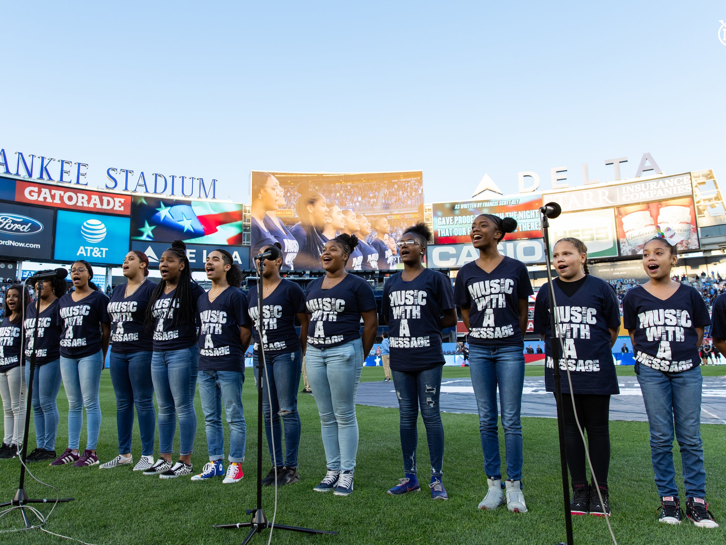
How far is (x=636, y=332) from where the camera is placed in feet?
12.7

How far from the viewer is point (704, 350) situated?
24892 mm

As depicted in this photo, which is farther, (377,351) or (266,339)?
(377,351)

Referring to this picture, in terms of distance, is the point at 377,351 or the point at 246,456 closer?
the point at 246,456

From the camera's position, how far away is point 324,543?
9.75 ft

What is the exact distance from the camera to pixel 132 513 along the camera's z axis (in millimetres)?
3515

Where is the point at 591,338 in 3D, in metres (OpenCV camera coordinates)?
(1.67, 0.48, 3.79)

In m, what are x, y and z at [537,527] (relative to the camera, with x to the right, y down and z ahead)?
(1.08, 1.58, 3.20)

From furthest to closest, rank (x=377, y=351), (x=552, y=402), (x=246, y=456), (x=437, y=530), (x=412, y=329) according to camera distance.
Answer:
(x=377, y=351)
(x=552, y=402)
(x=246, y=456)
(x=412, y=329)
(x=437, y=530)

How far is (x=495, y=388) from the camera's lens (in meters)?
3.96

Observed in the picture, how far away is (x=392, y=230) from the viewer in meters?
40.3

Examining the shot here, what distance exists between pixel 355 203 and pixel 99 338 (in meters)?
35.9

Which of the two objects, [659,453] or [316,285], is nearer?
[659,453]

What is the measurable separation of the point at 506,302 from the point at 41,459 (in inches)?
203

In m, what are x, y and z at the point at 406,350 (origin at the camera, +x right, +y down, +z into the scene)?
(0.35, 0.63, 4.19)

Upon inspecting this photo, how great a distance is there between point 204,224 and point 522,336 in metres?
36.3

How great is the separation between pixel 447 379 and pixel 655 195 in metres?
30.8

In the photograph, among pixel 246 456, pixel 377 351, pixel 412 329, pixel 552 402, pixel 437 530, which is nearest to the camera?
pixel 437 530

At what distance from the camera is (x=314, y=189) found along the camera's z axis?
40697 mm

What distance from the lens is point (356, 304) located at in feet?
14.6

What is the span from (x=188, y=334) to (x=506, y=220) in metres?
3.11

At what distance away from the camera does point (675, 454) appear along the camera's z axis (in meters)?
5.20

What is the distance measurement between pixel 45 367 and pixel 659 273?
245 inches
